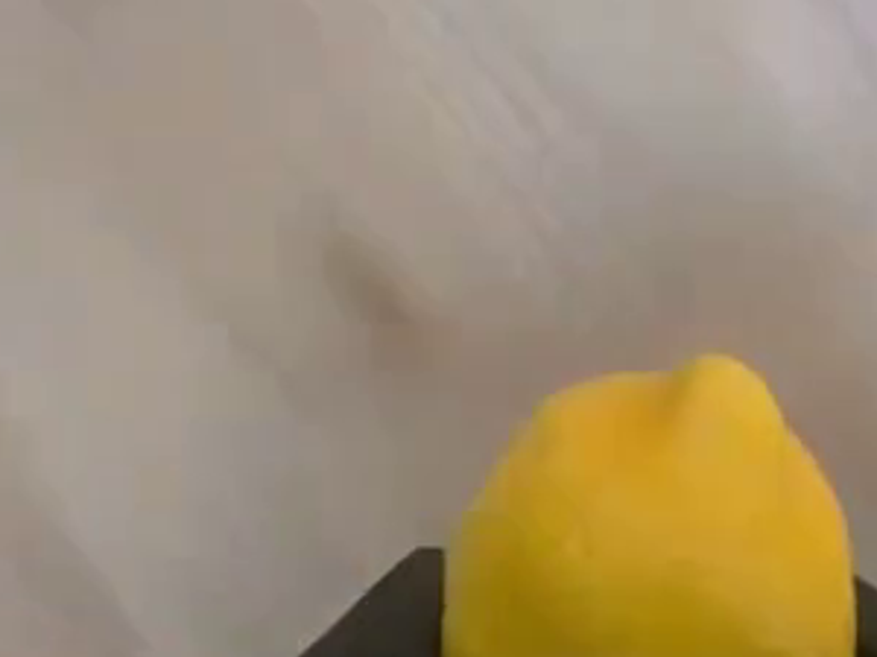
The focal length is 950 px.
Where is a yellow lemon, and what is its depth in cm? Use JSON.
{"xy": [650, 565], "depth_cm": 7.6}
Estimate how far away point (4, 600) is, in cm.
17.2
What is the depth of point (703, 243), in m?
0.136
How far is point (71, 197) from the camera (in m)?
0.155
